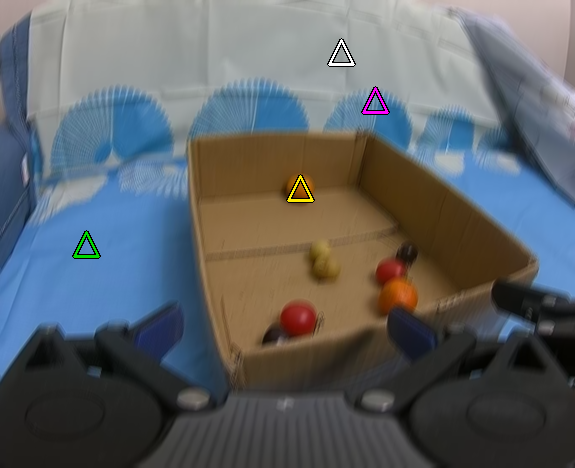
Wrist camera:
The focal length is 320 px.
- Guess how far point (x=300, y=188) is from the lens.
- approximately 18.3 inches
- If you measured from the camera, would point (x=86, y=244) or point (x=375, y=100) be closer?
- point (x=86, y=244)
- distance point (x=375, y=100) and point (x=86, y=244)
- approximately 27.1 inches
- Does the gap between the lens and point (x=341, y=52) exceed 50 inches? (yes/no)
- no
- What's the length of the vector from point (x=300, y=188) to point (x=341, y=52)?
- approximately 16.0 inches
